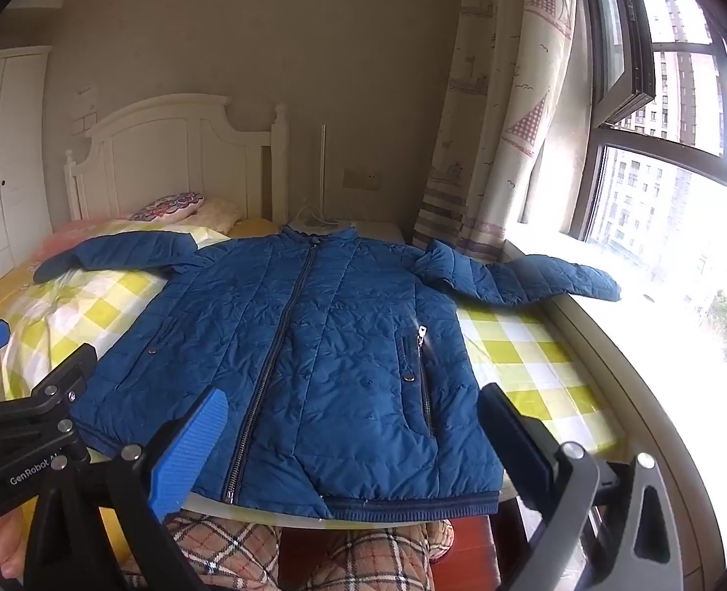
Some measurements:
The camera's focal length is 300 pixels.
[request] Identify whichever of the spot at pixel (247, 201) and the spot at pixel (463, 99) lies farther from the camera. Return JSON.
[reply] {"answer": "spot at pixel (247, 201)"}
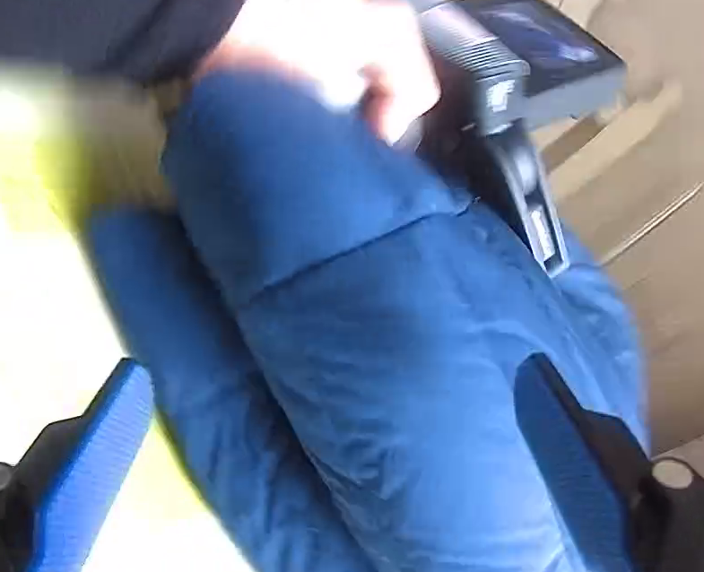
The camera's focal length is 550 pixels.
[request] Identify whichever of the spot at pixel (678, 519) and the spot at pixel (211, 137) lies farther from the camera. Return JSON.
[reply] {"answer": "spot at pixel (211, 137)"}
